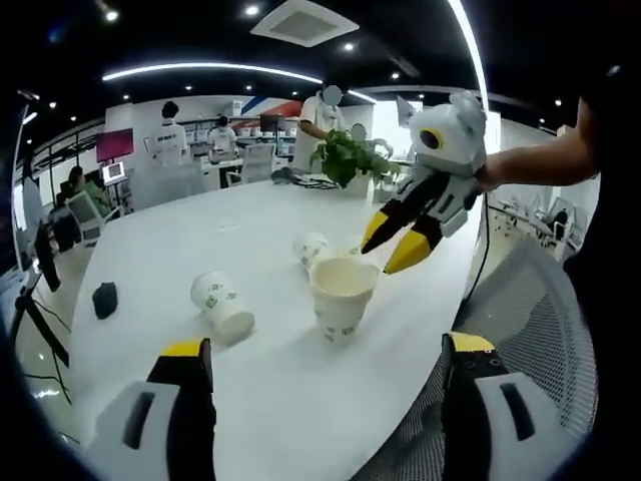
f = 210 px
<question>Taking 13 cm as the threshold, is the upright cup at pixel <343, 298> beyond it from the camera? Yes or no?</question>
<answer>yes</answer>
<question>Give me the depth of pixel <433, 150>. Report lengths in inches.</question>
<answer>7.3 in</answer>
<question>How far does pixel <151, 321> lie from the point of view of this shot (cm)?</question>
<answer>23.6 cm</answer>
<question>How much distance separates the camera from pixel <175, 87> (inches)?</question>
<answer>114.5 in</answer>
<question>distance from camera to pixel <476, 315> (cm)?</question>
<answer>27.8 cm</answer>
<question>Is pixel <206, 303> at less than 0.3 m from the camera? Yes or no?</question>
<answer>yes</answer>
